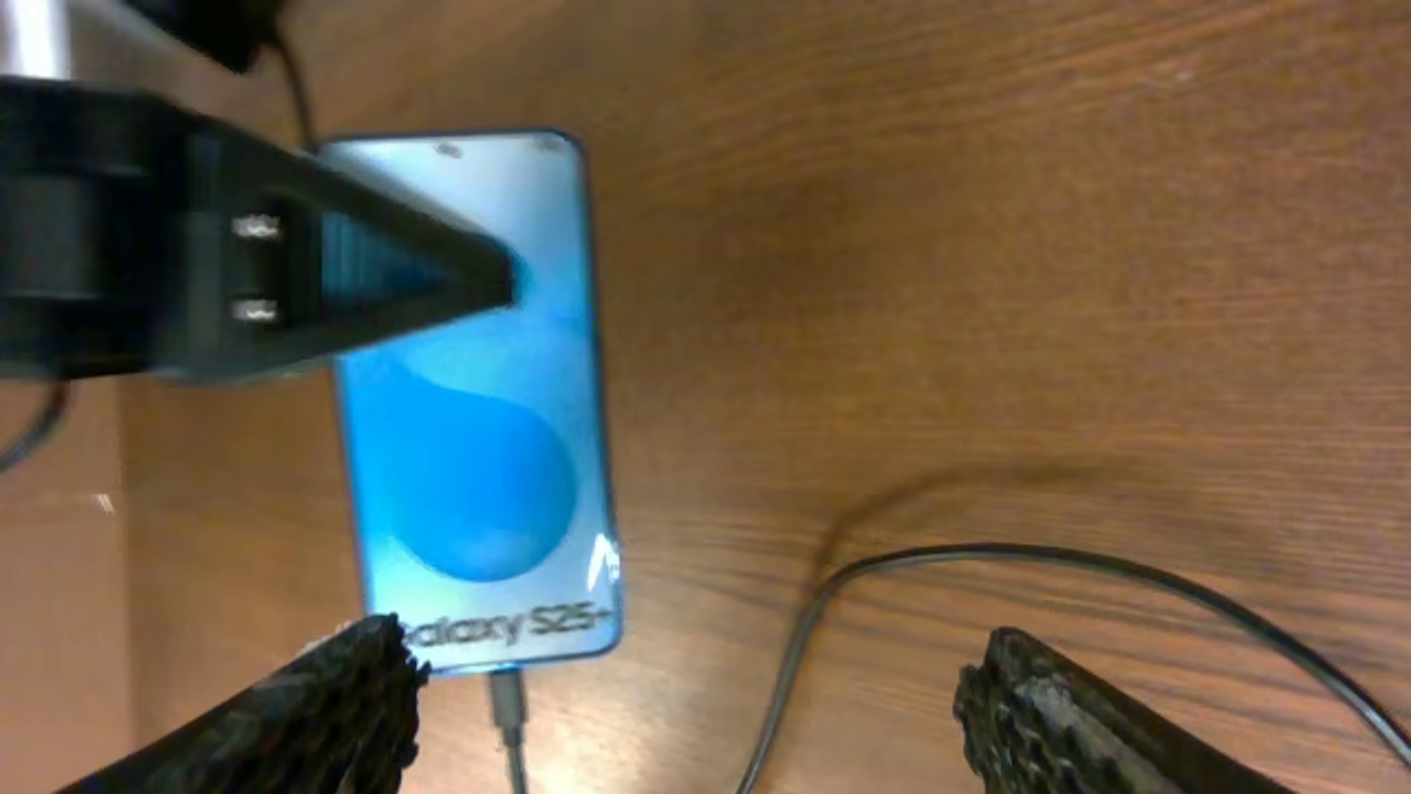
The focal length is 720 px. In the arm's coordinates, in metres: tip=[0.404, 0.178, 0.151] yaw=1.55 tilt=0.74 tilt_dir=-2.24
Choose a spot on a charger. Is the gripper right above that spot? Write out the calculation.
Charger: at (1081, 559)
Going straight down, the gripper lands at: (1000, 503)
Error right in the picture ≈ 0.022 m
Error up in the picture ≈ -0.015 m
Picture right, in the arm's axes = (cos(yaw), sin(yaw)) = (cos(1.55), sin(1.55)) = (0.021, 1.000)
Picture up, in the arm's axes = (-sin(yaw), cos(yaw)) = (-1.000, 0.021)
Move = error right × picture right + error up × picture up = 0.022 × (0.021, 1.000) + (-0.015) × (-1.000, 0.021) = (0.015, 0.022) m
Target = tip + move = (0.404, 0.178) + (0.015, 0.022) = (0.419, 0.200) m
Distance to move = √(0.015² + 0.022²) = 0.027 m
Lined up (within 0.02 m)? 0.027 ≥ 0.02, so no
